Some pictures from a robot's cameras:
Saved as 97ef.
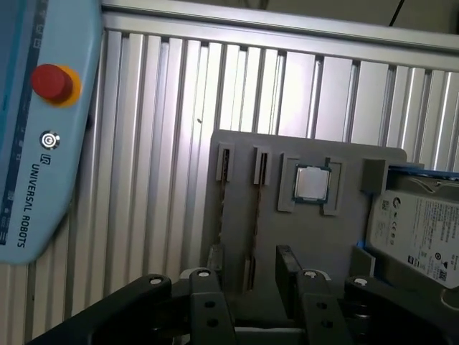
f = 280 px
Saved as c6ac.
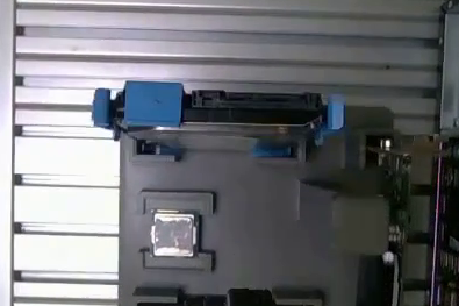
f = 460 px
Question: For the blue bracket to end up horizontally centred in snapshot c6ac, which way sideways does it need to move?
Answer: right

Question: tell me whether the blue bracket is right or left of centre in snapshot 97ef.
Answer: right

